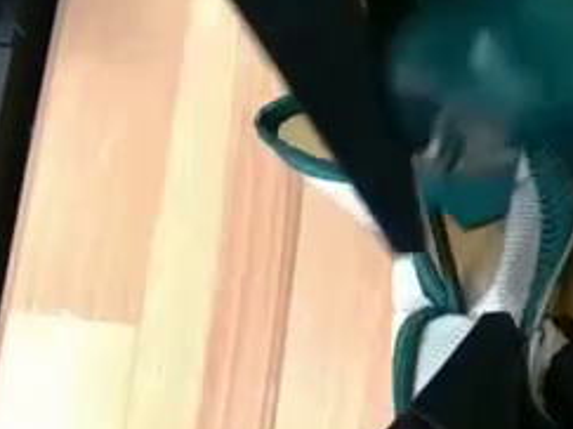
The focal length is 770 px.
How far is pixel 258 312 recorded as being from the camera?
0.777 ft

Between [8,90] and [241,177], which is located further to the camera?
[8,90]

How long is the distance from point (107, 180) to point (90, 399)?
2.68 inches

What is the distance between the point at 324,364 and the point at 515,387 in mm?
152

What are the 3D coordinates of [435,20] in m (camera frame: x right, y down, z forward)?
(0.013, -0.018, 0.068)

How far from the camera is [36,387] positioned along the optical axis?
10.13 inches

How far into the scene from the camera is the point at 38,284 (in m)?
0.264

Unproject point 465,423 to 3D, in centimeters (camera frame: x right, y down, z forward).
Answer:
(1.7, 1.9, 7.0)

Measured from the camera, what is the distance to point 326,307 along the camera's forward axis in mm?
230

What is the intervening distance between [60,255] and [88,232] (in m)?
0.012

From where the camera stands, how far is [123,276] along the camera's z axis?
10.00 inches

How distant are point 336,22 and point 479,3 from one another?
1.3 cm

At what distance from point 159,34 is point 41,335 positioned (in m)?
0.102

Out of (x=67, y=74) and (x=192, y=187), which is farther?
(x=67, y=74)

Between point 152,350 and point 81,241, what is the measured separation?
0.043 metres

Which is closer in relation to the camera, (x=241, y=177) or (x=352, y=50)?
(x=352, y=50)

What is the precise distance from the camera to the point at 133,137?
0.262 meters

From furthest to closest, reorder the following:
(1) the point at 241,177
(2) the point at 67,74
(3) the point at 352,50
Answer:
1. (2) the point at 67,74
2. (1) the point at 241,177
3. (3) the point at 352,50

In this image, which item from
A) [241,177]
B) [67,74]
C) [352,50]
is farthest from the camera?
[67,74]

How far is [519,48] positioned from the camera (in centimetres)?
6.6

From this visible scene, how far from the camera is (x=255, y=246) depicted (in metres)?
0.241

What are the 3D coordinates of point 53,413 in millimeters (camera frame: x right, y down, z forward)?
(-68, 61, 254)

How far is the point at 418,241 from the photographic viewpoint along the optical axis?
81 millimetres
